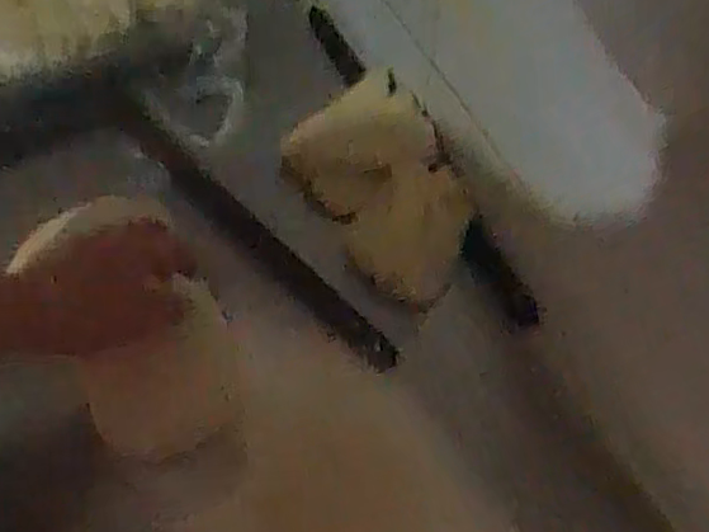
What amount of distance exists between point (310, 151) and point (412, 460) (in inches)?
11.76

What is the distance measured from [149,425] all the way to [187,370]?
54mm

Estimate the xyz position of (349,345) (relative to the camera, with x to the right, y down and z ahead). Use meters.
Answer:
(-0.005, 0.071, 0.656)

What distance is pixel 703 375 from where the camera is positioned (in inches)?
22.18

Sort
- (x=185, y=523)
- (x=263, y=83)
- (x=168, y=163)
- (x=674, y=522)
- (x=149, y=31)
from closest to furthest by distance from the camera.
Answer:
(x=674, y=522) → (x=185, y=523) → (x=168, y=163) → (x=149, y=31) → (x=263, y=83)

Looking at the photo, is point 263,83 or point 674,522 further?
point 263,83

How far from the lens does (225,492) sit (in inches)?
23.20

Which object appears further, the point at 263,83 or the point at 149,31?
the point at 263,83

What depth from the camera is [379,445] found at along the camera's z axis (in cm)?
61.1

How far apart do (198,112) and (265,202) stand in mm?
133

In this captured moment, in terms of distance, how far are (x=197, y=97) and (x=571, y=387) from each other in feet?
1.53

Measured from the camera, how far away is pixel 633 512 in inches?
21.30

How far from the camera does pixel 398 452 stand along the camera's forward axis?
1.992 feet

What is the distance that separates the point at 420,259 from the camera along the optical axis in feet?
2.23

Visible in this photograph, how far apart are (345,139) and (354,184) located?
0.04 metres

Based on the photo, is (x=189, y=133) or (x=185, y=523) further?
(x=189, y=133)

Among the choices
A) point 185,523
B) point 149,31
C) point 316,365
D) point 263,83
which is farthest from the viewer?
point 263,83

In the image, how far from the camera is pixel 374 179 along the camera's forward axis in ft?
2.26

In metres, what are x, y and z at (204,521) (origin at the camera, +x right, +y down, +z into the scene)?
(-0.119, 0.203, 0.583)

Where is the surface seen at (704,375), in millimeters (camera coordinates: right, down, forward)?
(267, 83, 563)

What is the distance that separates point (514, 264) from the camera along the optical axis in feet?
2.14

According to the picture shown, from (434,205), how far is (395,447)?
0.22 metres

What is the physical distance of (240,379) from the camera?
62.8 centimetres
